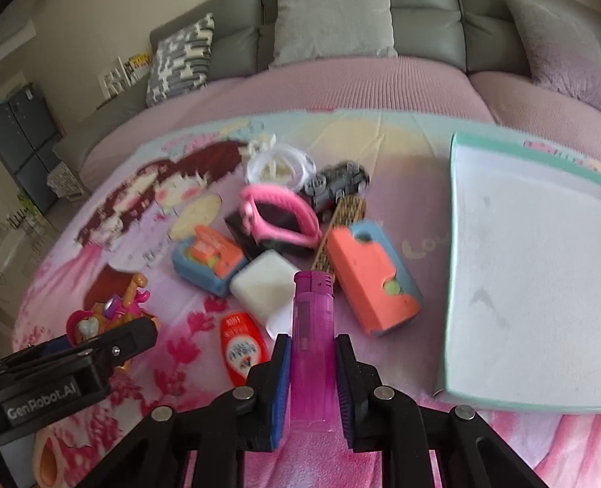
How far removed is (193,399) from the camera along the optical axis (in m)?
0.142

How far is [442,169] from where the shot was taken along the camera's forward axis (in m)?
0.229

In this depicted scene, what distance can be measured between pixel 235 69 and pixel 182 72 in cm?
22.6

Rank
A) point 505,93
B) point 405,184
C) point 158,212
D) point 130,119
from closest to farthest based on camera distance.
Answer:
point 405,184 → point 158,212 → point 505,93 → point 130,119

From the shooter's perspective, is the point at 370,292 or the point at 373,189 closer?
the point at 370,292

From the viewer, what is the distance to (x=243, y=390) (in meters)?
0.075

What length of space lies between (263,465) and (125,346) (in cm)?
9.7

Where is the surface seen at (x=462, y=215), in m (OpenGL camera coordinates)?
(0.128, 0.026, -0.184)

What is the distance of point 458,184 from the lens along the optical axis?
8.14 inches

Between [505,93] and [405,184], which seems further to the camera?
[505,93]

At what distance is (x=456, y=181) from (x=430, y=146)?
69mm

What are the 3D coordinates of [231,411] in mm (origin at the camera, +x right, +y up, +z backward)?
(-20, -47, -64)

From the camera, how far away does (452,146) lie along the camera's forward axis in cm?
19.8

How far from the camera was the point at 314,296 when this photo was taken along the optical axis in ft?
0.408

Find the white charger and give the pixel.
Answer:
[264, 284]

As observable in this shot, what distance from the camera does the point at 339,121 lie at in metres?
0.339

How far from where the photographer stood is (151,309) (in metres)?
0.201

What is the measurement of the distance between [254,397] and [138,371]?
151 millimetres
